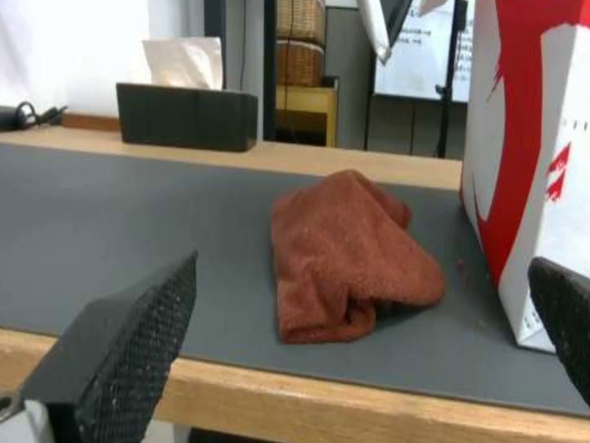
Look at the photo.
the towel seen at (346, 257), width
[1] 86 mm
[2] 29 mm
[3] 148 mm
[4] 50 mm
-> [1] 86 mm
